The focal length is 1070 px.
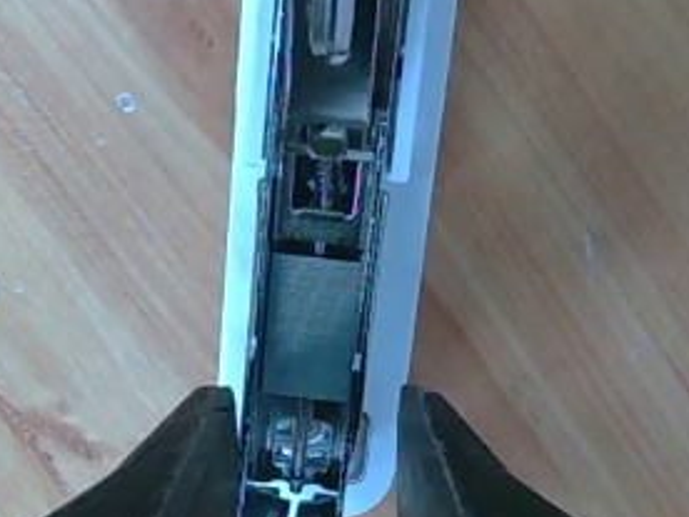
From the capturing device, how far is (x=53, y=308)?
17.6cm

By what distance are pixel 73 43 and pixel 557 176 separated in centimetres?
7.6

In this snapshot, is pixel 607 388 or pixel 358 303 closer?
pixel 358 303

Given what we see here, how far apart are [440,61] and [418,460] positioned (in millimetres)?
60

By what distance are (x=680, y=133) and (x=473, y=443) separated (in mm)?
68

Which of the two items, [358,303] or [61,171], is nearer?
[358,303]

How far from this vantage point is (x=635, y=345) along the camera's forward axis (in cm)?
17.2

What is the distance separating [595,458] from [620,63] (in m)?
0.065

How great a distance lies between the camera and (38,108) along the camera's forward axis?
0.544ft

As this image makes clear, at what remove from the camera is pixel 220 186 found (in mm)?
168

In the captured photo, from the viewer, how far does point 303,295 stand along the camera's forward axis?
146 millimetres

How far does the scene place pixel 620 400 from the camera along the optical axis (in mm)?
175

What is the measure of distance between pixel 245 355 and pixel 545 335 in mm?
49

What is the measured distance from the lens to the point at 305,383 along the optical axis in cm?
15.0

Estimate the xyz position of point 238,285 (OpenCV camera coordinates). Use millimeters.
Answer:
(-16, 4, 160)

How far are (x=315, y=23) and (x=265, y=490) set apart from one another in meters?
0.066

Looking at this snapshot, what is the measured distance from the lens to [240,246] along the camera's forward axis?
0.519 ft

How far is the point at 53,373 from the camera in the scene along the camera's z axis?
18.0 centimetres

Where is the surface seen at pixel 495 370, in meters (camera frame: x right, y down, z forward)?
(0.024, 0.018, 0.175)

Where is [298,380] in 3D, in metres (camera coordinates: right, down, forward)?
(-0.007, 0.017, 0.149)
